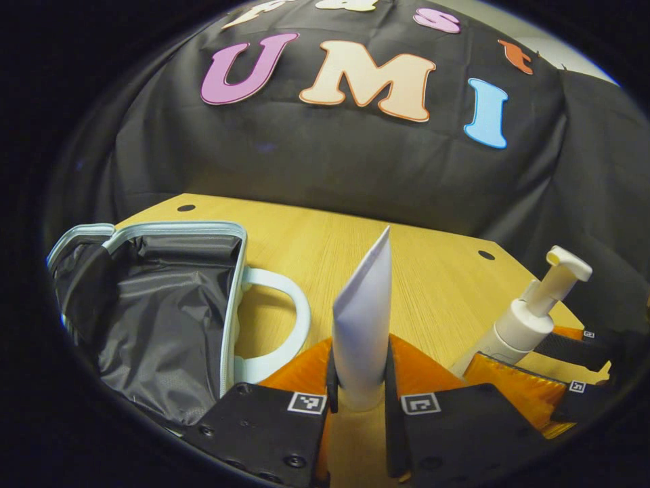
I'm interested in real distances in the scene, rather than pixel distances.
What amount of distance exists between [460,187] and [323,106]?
18.41 inches

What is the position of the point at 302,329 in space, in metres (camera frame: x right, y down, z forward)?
(-0.022, 0.082, 0.171)

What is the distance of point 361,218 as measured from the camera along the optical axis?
0.612m

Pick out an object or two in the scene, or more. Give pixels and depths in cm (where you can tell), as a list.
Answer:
- open suitcase (156, 305)
- white tube (361, 318): 8.5 cm

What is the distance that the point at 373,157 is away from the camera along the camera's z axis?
1.723 feet

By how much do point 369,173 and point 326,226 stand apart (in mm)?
206

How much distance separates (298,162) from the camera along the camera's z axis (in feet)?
1.817

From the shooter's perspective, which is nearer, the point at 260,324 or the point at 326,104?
the point at 260,324

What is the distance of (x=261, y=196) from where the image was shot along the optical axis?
24.55 inches

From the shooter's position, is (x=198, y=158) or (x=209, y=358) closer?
(x=209, y=358)

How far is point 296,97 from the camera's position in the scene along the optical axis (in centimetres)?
45.2

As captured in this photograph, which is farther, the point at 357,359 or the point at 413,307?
the point at 413,307

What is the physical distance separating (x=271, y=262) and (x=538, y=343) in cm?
35.4

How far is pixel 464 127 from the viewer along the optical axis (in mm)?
439

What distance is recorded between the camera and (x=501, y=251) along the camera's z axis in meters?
0.536

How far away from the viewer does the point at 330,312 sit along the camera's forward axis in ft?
0.835

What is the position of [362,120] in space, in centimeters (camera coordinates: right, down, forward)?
(8.1, -36.8, 47.6)

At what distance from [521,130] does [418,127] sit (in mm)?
379
